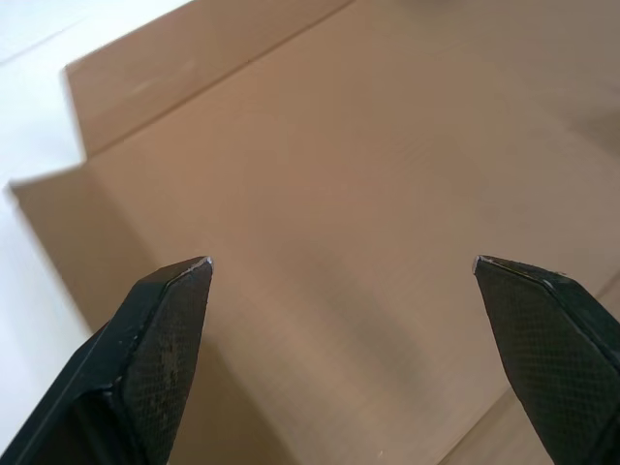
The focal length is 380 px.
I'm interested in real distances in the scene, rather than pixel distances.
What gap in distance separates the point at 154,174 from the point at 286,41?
116 mm

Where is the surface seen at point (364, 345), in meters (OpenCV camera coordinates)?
(0.022, 0.046, 0.162)

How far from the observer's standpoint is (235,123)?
8.37 inches

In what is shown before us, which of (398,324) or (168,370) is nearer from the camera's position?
(168,370)

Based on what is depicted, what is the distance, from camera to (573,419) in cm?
6.5

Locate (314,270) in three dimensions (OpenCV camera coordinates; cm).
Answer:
(0.1, 1.6, 17.6)

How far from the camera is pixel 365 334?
0.164 meters

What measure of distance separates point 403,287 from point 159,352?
0.409 feet

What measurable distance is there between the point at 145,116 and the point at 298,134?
3.39 inches

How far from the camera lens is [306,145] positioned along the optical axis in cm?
20.5

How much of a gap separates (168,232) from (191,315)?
0.115 m

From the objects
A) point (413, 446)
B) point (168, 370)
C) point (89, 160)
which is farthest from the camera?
point (89, 160)

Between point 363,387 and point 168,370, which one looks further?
point 363,387

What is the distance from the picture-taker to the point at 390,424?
0.496 ft

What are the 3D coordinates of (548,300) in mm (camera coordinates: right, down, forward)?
(44, 12, 72)

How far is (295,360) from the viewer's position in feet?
0.530

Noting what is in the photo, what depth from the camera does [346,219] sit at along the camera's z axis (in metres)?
0.186

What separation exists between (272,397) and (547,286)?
0.117 m

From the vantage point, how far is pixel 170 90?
0.699 ft

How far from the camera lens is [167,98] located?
0.213 meters

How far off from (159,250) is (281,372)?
82 millimetres

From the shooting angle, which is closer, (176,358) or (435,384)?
(176,358)

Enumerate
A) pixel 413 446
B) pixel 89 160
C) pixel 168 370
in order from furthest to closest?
pixel 89 160
pixel 413 446
pixel 168 370
